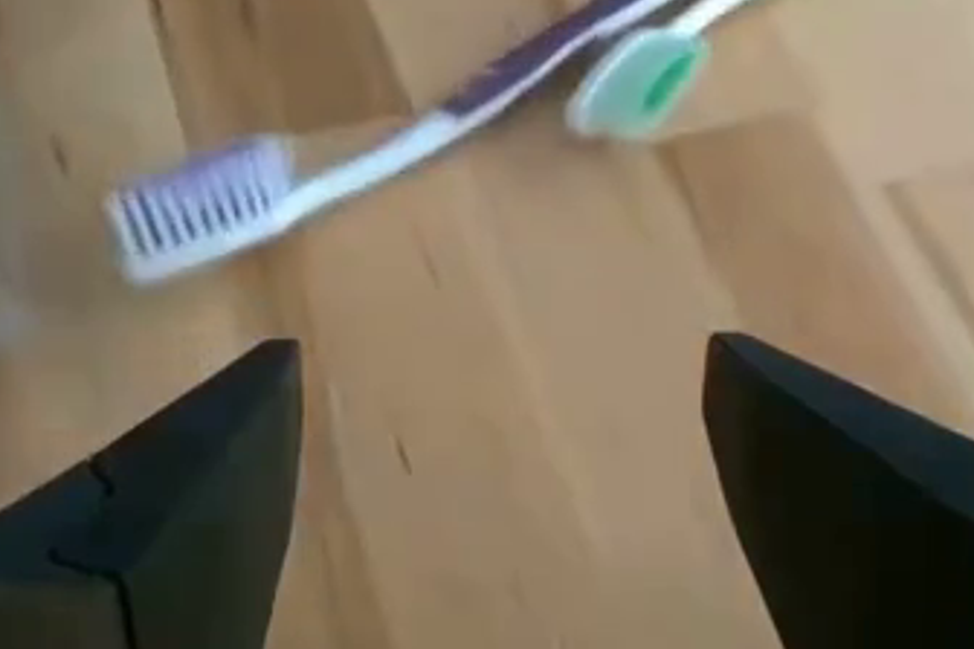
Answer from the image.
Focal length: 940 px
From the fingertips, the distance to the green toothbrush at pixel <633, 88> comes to 87 millimetres.
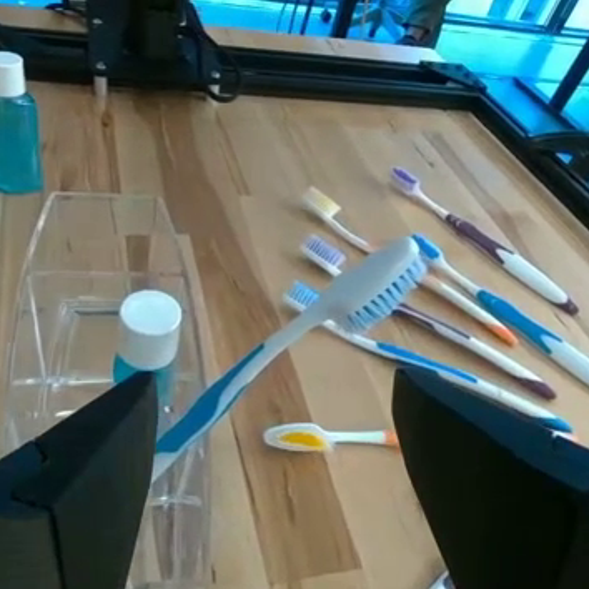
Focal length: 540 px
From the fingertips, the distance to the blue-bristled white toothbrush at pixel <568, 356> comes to 311 millimetres.
